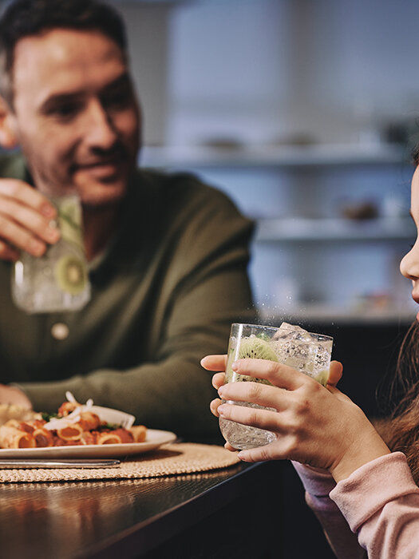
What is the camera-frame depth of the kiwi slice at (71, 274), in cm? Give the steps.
Edges: (71, 254), (71, 294)
Real size parallel to the image plane ≈ 5.9 cm
Apparent size = 294 - 254 = 40 px
Focal length ≈ 880 px
Distance = focal length · real size / apparent size = 880 · 5.9 / 40 = 129.8 cm
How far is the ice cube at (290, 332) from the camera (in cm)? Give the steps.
Edges: (272, 337), (308, 334)
Real size parallel to the image plane ≈ 3.4 cm
Apparent size = √((308 - 272)² + (337 - 334)²) = 36 px
Distance = focal length · real size / apparent size = 880 · 3.4 / 36 = 83.1 cm
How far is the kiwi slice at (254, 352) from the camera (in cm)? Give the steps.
Edges: (227, 361), (278, 361)
Real size parallel to the image plane ≈ 4.7 cm
Apparent size = 278 - 227 = 51 px
Distance = focal length · real size / apparent size = 880 · 4.7 / 51 = 81.1 cm
